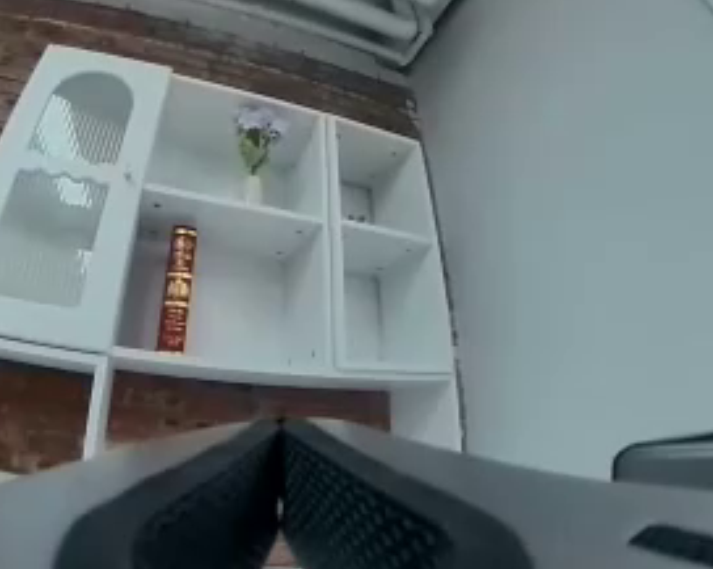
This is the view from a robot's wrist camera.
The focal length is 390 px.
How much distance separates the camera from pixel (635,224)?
87.7 centimeters
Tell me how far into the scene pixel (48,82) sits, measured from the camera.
59.6 centimeters
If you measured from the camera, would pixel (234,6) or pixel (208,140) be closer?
pixel (208,140)
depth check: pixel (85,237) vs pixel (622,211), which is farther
pixel (622,211)
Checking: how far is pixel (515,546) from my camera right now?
5.9 centimeters
